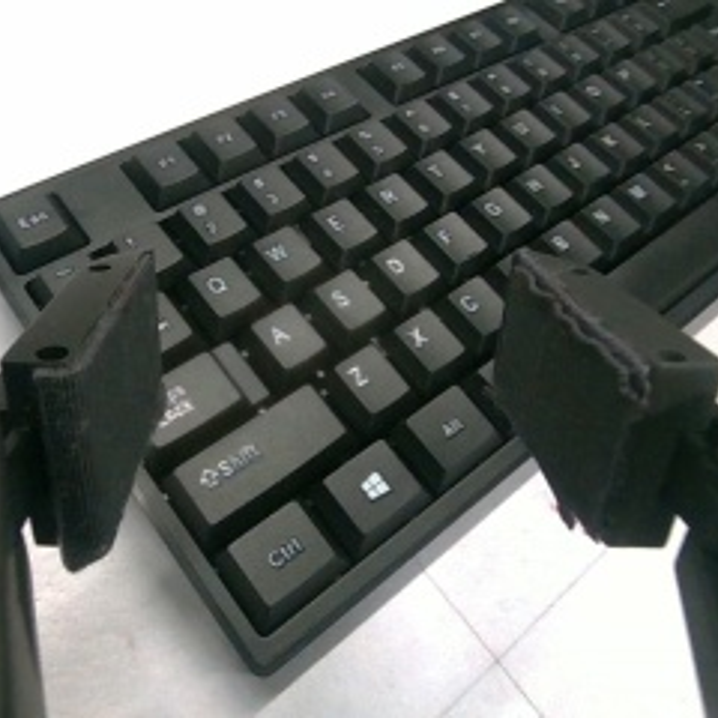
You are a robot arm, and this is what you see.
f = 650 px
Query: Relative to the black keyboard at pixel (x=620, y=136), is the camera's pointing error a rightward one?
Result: no
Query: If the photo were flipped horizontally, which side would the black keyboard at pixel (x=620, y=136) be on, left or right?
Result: left
